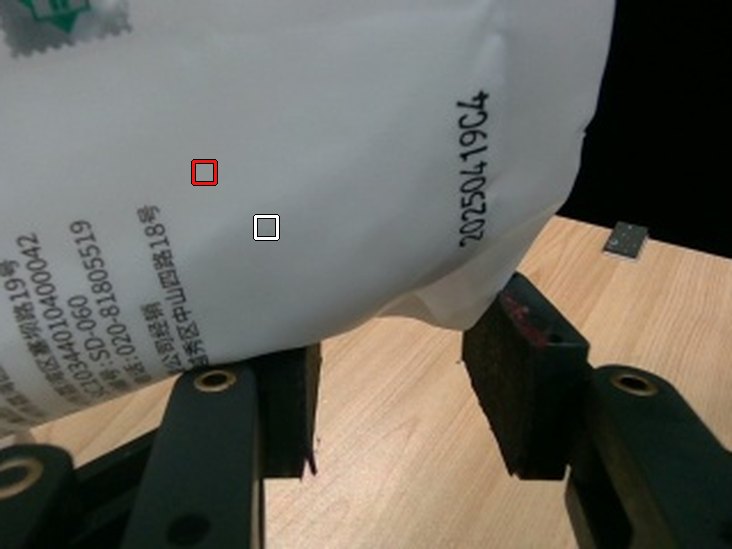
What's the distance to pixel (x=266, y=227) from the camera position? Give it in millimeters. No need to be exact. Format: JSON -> {"answer_mm": 62}
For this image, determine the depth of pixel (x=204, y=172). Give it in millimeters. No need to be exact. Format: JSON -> {"answer_mm": 59}
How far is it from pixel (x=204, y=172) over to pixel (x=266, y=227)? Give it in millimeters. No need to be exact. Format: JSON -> {"answer_mm": 10}
